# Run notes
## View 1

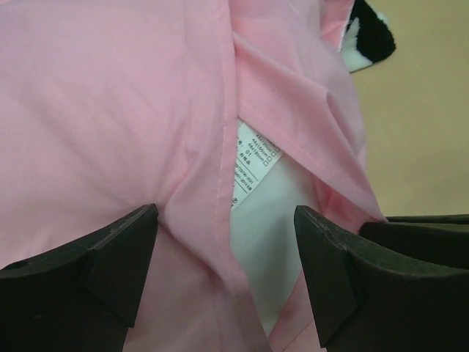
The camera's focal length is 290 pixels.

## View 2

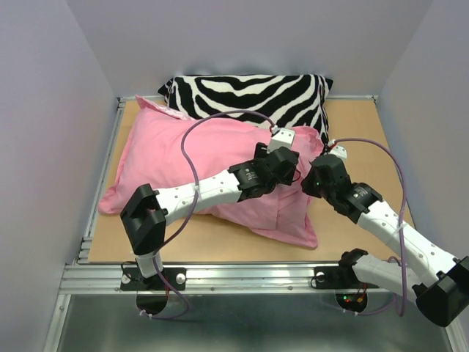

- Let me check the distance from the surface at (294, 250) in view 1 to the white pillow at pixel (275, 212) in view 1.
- 0.027 m
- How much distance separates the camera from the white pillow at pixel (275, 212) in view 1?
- 0.159 m
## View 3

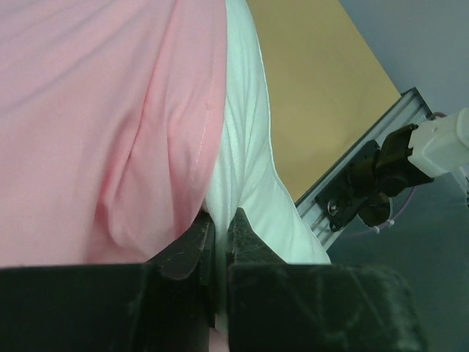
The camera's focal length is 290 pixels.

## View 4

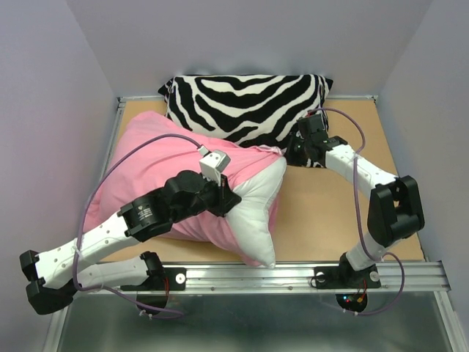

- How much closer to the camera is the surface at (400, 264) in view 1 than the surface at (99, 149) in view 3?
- 0.117 m
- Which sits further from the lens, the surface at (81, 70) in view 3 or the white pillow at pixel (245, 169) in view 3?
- The surface at (81, 70) in view 3
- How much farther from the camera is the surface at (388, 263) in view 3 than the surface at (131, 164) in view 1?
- 0.393 m
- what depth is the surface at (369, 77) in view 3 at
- 0.621 m
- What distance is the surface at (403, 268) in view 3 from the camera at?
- 0.547 m
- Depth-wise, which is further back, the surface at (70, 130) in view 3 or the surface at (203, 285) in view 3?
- The surface at (70, 130) in view 3
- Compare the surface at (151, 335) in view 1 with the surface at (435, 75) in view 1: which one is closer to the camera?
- The surface at (151, 335) in view 1
